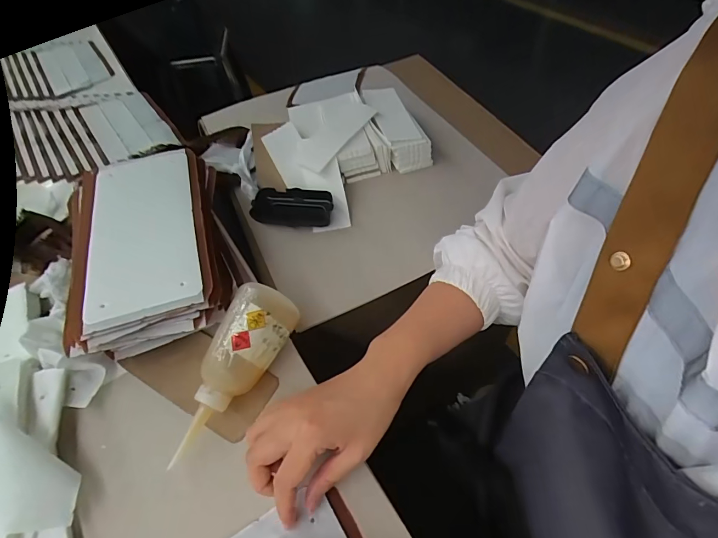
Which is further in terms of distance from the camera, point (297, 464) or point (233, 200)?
point (233, 200)

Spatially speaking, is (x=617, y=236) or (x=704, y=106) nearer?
(x=704, y=106)

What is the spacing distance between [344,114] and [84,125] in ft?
1.469

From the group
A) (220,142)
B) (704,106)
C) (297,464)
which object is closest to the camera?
(704,106)

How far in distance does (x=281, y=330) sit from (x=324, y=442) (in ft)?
0.405

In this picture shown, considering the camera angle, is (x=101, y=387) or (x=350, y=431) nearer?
(x=350, y=431)

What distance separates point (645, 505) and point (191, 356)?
1.266ft

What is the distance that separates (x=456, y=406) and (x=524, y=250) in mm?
330

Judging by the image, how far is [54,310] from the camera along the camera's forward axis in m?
0.417

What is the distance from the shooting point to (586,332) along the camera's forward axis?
0.781 ft

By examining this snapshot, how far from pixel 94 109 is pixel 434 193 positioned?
0.621 metres

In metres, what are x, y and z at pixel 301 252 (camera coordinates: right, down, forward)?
(-0.079, -0.022, 0.547)

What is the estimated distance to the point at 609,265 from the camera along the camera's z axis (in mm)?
221

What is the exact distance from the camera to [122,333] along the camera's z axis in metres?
0.376

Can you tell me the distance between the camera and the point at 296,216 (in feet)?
1.776

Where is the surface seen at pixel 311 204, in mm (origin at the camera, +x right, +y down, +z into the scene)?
(-66, -90, 548)

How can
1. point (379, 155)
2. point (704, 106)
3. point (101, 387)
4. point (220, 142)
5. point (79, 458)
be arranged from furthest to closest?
1. point (220, 142)
2. point (379, 155)
3. point (101, 387)
4. point (79, 458)
5. point (704, 106)

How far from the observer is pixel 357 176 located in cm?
59.0

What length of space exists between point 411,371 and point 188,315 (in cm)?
22.2

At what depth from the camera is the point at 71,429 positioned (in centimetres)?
37.0

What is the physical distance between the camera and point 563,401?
0.851 feet

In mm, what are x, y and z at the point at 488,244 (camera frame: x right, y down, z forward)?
(126, -24, 386)

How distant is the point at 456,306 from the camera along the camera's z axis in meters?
0.379
